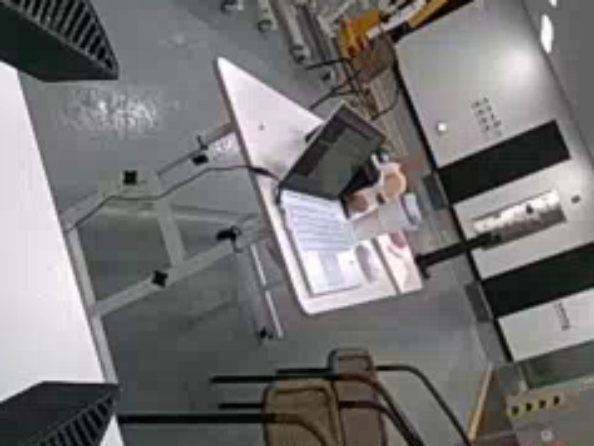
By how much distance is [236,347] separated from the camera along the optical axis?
2111mm

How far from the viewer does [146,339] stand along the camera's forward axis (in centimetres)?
169.0

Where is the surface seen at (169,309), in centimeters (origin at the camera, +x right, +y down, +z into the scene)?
(-42.6, 29.0, 183.9)

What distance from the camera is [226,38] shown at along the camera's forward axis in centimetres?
329.0

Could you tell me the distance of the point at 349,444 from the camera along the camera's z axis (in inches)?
68.83

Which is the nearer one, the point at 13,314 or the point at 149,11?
the point at 13,314

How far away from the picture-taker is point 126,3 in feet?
7.931

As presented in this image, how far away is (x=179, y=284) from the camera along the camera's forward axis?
1937 millimetres

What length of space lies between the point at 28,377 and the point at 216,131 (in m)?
0.953

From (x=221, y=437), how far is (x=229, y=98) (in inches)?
46.99

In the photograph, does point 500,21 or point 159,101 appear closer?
point 159,101

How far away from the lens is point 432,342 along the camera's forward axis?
5.067 meters

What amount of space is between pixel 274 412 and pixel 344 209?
0.597 meters

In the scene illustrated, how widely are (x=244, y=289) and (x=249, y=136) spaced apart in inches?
48.86

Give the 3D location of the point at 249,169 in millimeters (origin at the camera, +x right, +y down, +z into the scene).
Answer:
(-96, -110, 1115)

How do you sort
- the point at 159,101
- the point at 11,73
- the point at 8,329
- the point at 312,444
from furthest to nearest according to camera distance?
1. the point at 159,101
2. the point at 312,444
3. the point at 11,73
4. the point at 8,329

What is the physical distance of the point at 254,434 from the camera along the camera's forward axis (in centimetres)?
199.6

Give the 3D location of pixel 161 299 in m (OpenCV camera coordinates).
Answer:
(-0.447, 0.254, 1.823)

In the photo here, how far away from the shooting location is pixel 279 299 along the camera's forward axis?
255.2 centimetres

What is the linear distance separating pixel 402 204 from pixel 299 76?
304.4 cm

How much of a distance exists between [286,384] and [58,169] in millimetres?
939

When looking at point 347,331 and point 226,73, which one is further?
point 347,331

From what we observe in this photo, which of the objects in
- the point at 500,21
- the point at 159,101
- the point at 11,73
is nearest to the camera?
the point at 11,73
